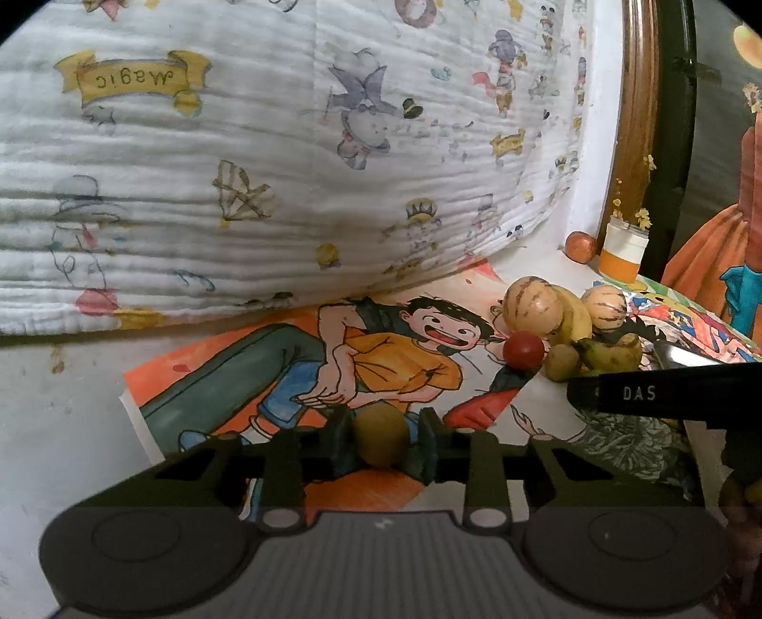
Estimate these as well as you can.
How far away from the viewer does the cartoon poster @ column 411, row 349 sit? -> 0.237 m
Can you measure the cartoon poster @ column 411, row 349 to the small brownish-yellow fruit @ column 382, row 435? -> 0.105 m
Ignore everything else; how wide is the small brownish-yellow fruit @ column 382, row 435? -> 0.022 m
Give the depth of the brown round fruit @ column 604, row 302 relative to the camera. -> 0.291 m
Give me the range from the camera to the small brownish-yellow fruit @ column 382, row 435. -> 0.138 m
